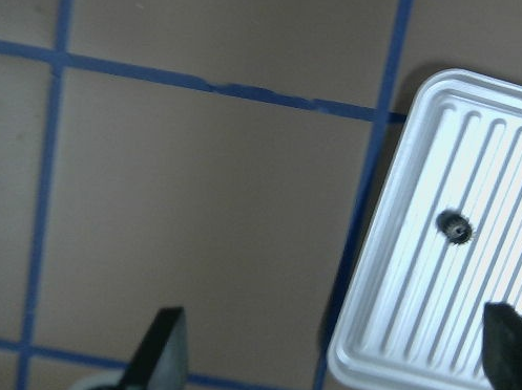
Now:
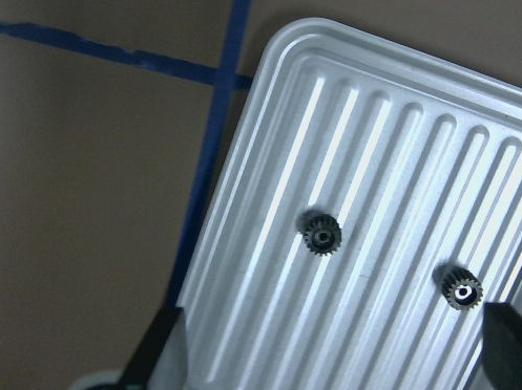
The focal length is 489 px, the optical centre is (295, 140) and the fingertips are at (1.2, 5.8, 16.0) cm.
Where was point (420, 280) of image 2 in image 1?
out of view
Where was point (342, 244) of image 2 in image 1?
[472, 236]
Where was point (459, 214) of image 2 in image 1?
out of view
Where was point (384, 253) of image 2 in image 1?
[502, 241]
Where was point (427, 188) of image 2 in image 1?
out of view
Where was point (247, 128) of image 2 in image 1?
[400, 154]
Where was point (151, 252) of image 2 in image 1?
[325, 250]
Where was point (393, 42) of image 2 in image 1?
[512, 83]
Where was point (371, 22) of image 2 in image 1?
[493, 67]
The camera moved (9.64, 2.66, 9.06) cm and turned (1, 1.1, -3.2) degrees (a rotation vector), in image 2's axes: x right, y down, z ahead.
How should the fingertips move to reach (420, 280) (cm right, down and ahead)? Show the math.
Same point in image 1: out of view, so can't triangulate
Depth ≈ 29.4 cm
Right of the camera = (x - centre x) · depth / focal length = (420 - 295) · 29.4 / 489 = 7.5 cm
Down from the camera = (y - centre y) · depth / focal length = (280 - 140) · 29.4 / 489 = 8.4 cm
From the fingertips = (right, down, depth) - fingertips = (7.5, 8.4, 29.4) - (1.2, 5.8, 16.0) = (6.3, 2.6, 13.4) cm
Is that point where the fingertips would close? no
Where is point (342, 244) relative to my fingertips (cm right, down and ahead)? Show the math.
Same point in image 1: (472, 236)
Lens distortion: small
With the camera's turn undone = (472, 236) rotated by (-1, -1.1, 3.2) degrees = (456, 254)
Parallax in x = 456 - 342 = 114 px
Pixels from centre = 456 - 295 = 161 px
Depth = (focal length · move right - pixels from centre · move ahead) / parallax = (489 · 9.64 - 161 · 9.06) / 114 = (4713.96 - 1458.66) / 114 = 3255.3 / 114 = 28.6 cm
Right of the camera = (x - centre x) · depth / focal length = (342 - 295) · 28.6 / 489 = 2.7 cm
Down from the camera = (y - centre y) · depth / focal length = (244 - 140) · 28.6 / 489 = 6.1 cm
From the fingertips = (right, down, depth) - fingertips = (2.7, 6.1, 28.6) - (1.2, 5.8, 16.0) = (1.5, 0.3, 12.6) cm
Is that point where the fingertips would close? no
